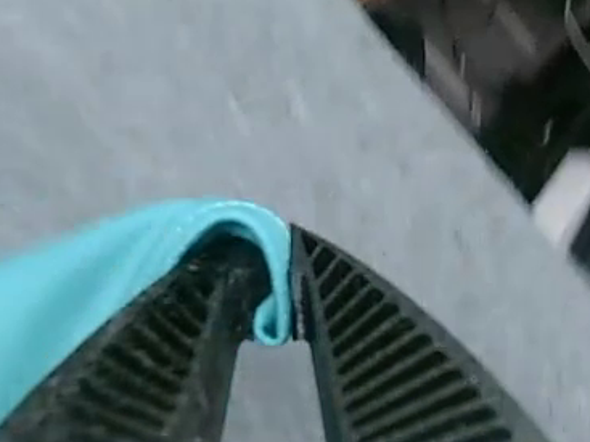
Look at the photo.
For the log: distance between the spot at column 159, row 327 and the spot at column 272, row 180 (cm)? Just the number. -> 18.9
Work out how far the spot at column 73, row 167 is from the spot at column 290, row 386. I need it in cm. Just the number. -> 11.2
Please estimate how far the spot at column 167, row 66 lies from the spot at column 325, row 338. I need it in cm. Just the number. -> 20.1
